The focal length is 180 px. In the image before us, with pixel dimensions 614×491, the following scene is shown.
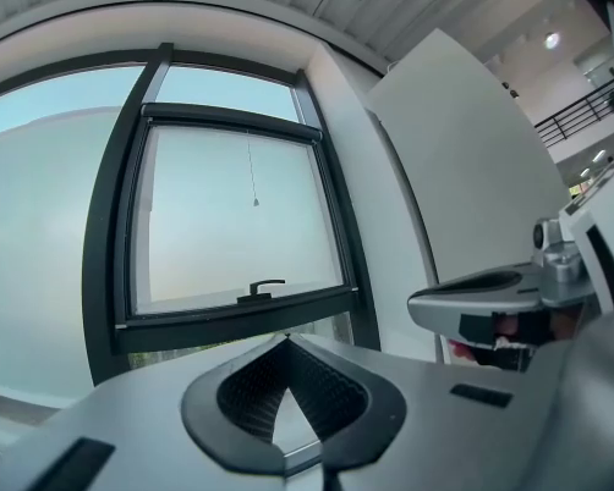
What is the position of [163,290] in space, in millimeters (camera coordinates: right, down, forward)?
(-446, 141, 468)

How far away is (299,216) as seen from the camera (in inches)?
31.94

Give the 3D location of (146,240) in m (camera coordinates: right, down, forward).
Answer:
(-0.521, -0.020, 0.472)

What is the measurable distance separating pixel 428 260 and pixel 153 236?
0.92 meters

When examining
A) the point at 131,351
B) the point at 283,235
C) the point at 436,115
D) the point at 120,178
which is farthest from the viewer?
the point at 283,235

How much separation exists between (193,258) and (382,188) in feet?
2.41

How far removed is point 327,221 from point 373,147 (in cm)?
37.9

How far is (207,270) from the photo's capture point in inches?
21.96

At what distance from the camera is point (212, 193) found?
63.5 centimetres

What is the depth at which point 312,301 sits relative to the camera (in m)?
0.66

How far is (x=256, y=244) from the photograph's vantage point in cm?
67.4

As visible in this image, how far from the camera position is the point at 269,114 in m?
0.91

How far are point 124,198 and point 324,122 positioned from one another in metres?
1.01

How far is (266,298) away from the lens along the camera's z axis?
1.953 feet

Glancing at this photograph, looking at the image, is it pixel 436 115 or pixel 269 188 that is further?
pixel 269 188

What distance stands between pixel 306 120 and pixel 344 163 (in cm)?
44.2

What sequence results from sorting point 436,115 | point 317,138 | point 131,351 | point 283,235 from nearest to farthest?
1. point 131,351
2. point 436,115
3. point 283,235
4. point 317,138

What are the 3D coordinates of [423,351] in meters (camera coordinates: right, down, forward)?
(0.414, 0.362, 0.544)

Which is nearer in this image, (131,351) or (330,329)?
(131,351)

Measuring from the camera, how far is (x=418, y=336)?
56.9 cm

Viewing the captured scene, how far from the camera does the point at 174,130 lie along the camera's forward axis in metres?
0.61

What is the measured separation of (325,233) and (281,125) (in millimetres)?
558
